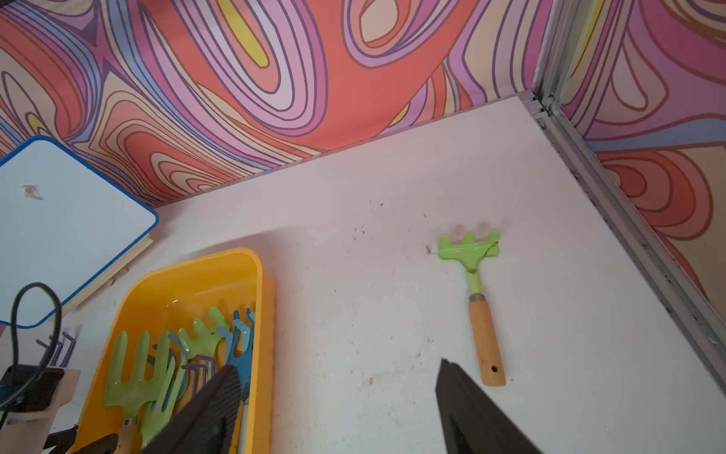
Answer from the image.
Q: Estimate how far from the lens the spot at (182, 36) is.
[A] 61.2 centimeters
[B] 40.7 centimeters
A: [B] 40.7 centimeters
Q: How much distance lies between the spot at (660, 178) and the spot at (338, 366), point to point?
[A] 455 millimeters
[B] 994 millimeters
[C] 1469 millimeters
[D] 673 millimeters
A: [A] 455 millimeters
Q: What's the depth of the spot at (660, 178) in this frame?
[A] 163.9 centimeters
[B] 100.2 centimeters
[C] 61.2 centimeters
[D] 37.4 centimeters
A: [D] 37.4 centimeters
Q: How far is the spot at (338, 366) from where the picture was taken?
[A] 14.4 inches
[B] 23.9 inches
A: [A] 14.4 inches
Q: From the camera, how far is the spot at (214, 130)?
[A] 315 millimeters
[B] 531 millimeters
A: [B] 531 millimeters
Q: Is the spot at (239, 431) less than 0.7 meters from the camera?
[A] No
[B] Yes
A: [B] Yes
